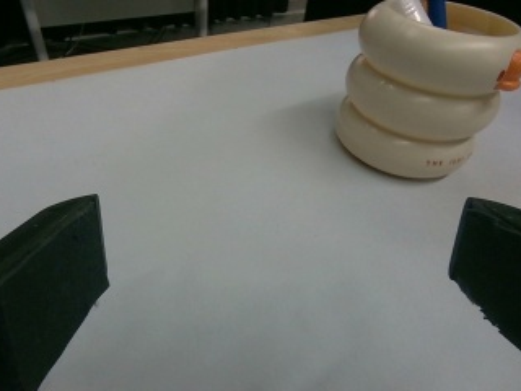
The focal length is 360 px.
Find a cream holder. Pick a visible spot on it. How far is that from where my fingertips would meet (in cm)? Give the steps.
Where the fingertips would meet: at (274, 219), depth ≈ 11.4 cm
Cream holder: at (430, 74), depth ≈ 20.4 cm
Ahead = object depth − fingertip depth = 20.4 − 11.4 = 9.0 cm
Right of the fingertips ≈ 9.8 cm
Down from the fingertips ≈ -7.8 cm
Total distance = √(ahead² + right² + down²) = √(9.0² + 9.8² + (-7.8)²) = 15.4 cm
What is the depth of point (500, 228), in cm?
7.2
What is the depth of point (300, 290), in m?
0.18
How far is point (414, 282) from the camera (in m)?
0.19
